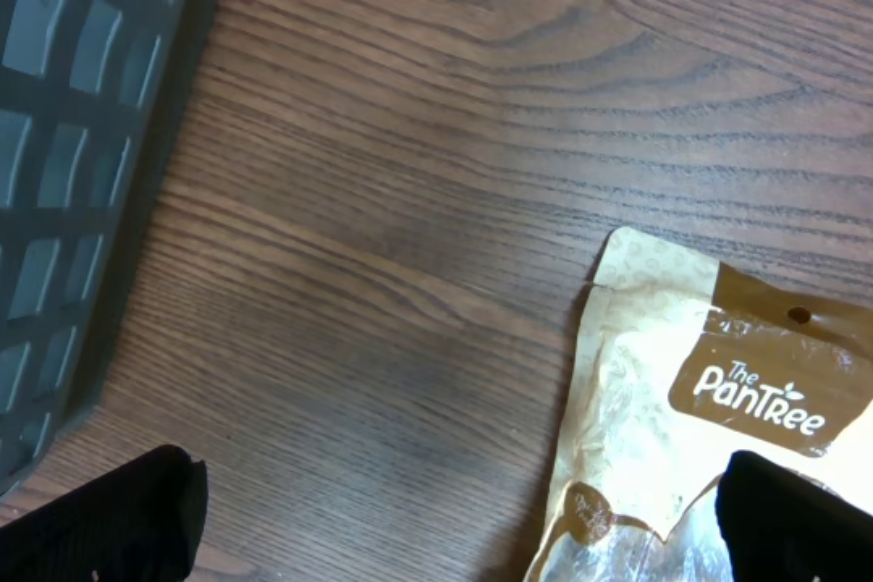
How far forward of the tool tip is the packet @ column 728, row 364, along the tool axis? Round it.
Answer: 0.10 meters
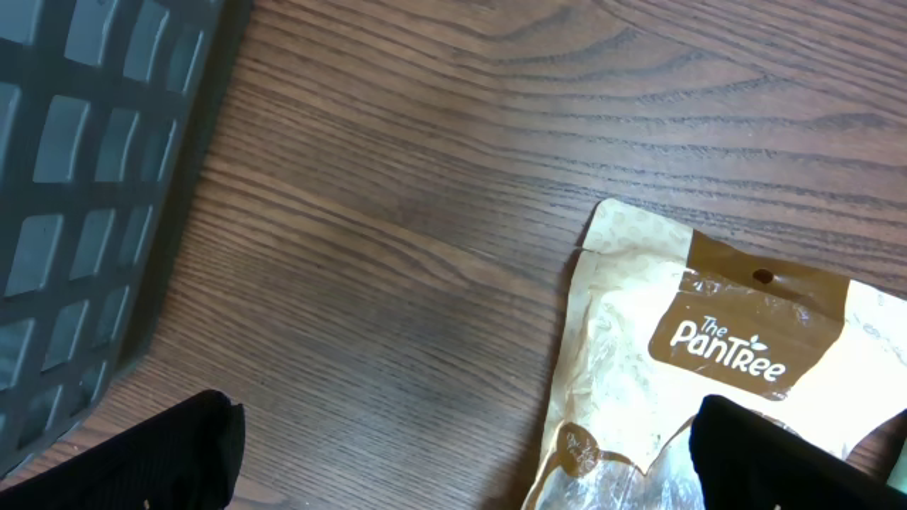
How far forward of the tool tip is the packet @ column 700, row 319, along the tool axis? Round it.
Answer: 0.10 meters
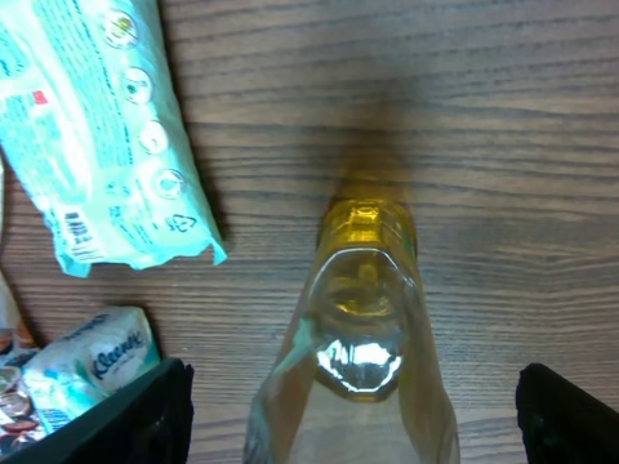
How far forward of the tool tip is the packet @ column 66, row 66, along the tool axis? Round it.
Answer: 0.09 meters
